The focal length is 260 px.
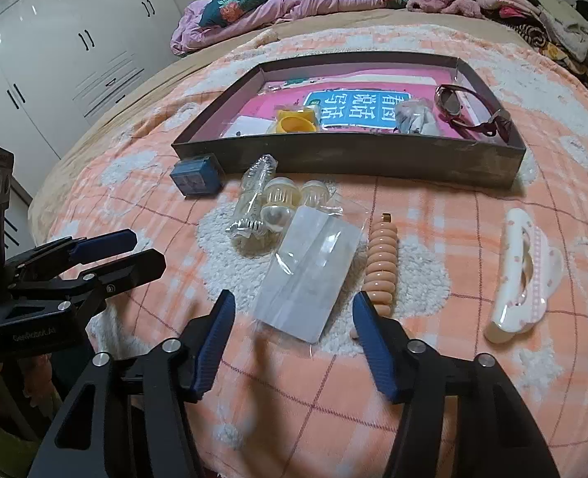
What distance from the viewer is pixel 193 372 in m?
0.067

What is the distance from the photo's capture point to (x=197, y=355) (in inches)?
2.90

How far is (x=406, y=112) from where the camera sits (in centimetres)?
17.7

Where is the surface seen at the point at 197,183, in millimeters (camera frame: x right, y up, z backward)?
(-85, 48, -208)

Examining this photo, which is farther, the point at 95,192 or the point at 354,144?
the point at 95,192

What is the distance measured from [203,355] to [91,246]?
0.154m

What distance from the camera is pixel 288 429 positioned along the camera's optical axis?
0.348ft

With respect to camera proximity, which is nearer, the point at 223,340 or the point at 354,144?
the point at 223,340

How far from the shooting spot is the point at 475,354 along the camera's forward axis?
98mm

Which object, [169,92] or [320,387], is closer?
[320,387]

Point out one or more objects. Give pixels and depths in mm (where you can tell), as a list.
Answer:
- clear flat packet (308, 276)
- orange plaid blanket (458, 337): 107 mm
- small clear bag (414, 116)
- peach spiral hair tie (380, 268)
- blue printed card (358, 104): 236 mm

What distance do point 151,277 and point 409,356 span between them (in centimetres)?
13.7

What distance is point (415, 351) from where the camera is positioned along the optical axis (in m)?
0.073

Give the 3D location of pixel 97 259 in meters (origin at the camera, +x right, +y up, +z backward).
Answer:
(-0.158, -0.017, -0.159)

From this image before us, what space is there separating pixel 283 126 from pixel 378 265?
0.495 ft

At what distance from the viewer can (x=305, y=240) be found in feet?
0.461

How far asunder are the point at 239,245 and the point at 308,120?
0.133m

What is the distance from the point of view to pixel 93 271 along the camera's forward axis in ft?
0.343
